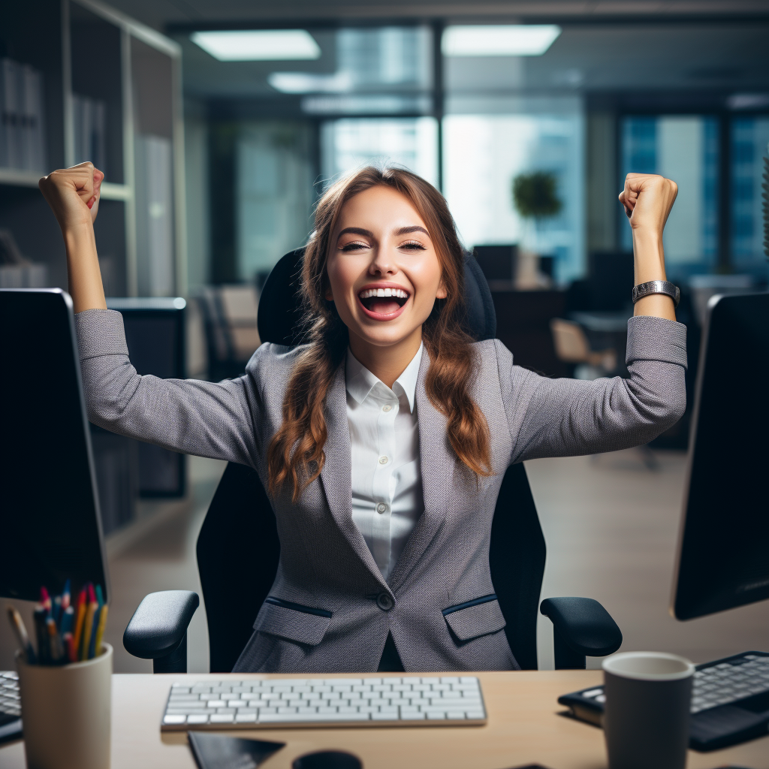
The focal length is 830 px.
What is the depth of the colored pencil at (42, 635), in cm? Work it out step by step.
Opposite edges: (40, 605), (42, 665)
Physical size across the line of sight ≈ 5.2 cm
Size in the image = sqrt((42 - 40)^2 + (665 - 605)^2) = 60 px
Depth = focal length * physical size / size in the image = 830 * 5.2 / 60 = 71.9 cm
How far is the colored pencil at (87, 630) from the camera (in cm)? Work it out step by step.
Opposite edges: (93, 601), (81, 660)
Physical size across the line of sight ≈ 5.2 cm
Size in the image = sqrt((93 - 81)^2 + (660 - 601)^2) = 60 px
Depth = focal length * physical size / size in the image = 830 * 5.2 / 60 = 71.9 cm
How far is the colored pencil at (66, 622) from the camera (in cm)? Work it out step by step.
Opposite edges: (67, 606), (65, 633)
Physical size across the line of sight ≈ 2.4 cm
Size in the image = sqrt((67 - 65)^2 + (633 - 606)^2) = 27 px
Depth = focal length * physical size / size in the image = 830 * 2.4 / 27 = 73.8 cm
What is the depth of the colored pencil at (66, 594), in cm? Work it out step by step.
Opposite edges: (66, 581), (66, 609)
Physical size across the line of sight ≈ 2.5 cm
Size in the image = 609 - 581 = 28 px
Depth = focal length * physical size / size in the image = 830 * 2.5 / 28 = 74.1 cm
